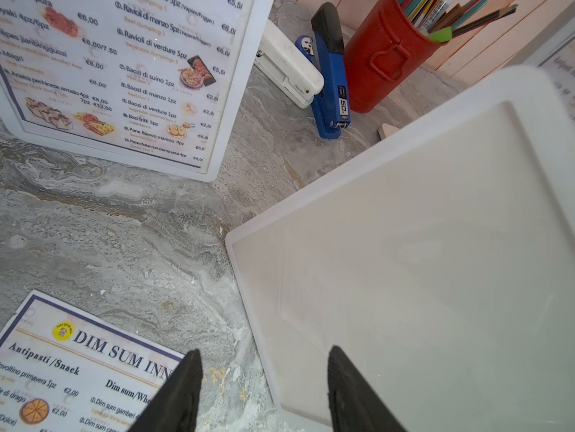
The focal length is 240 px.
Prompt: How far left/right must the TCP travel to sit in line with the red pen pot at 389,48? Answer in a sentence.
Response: The TCP must translate sideways to align with the red pen pot, by 14.4cm right.

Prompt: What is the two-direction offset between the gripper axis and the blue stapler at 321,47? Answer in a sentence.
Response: To point right at the blue stapler at 321,47, I need to shift 7.3cm right and 13.3cm up.

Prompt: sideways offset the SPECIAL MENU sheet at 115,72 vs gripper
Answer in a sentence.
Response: To line the gripper up with the SPECIAL MENU sheet at 115,72, it needs to move 9.8cm left.

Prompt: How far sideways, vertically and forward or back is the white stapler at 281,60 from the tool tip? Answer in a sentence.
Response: For the tool tip to get to the white stapler at 281,60, move it 2.1cm right, 11.8cm up and 27.8cm forward.

